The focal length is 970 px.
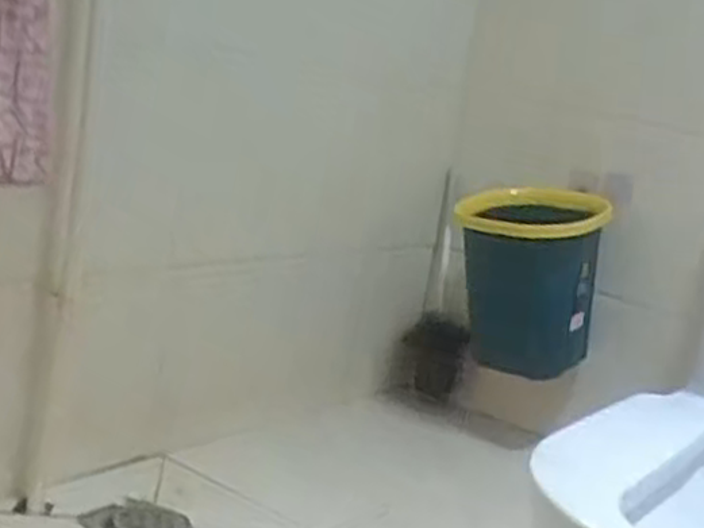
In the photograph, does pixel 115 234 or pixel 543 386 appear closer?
pixel 115 234

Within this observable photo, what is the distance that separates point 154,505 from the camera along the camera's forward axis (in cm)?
138.9

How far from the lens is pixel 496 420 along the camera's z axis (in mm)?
1882

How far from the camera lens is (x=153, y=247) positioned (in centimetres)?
147.3

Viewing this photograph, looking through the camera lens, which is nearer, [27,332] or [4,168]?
[4,168]

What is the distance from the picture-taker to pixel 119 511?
4.440 feet

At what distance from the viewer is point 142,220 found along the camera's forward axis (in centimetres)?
145.3

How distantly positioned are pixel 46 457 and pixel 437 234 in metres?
0.89

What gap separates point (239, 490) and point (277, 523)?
0.08 metres

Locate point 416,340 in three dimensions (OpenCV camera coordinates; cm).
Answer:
(12.0, 14.1, 176.8)

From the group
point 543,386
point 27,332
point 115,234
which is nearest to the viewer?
point 27,332

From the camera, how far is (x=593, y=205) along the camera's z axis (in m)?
1.74

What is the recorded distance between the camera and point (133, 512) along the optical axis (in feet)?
4.44

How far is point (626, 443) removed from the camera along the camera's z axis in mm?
1281

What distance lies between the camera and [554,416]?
1866 mm

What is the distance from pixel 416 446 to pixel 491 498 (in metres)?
0.18

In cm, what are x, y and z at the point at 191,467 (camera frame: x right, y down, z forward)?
(-22.8, 29.2, 141.5)

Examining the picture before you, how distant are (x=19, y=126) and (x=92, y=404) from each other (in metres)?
0.43

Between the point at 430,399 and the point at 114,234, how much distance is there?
2.289ft

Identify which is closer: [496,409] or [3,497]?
[3,497]

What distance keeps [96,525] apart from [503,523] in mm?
588

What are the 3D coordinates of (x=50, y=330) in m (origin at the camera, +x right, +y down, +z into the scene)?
(-0.377, 0.083, 1.256)

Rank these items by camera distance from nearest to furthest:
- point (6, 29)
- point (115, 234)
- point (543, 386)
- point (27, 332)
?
1. point (6, 29)
2. point (27, 332)
3. point (115, 234)
4. point (543, 386)
